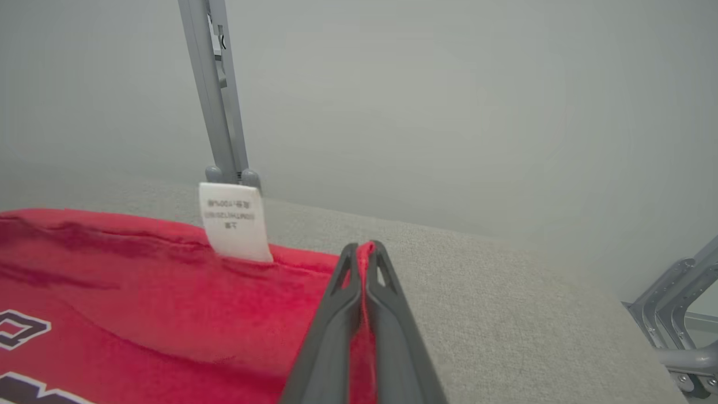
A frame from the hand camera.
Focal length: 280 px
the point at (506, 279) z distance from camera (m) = 0.260
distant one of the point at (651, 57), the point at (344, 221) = point at (651, 57)
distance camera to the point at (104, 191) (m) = 0.308
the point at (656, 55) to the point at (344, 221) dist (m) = 0.502
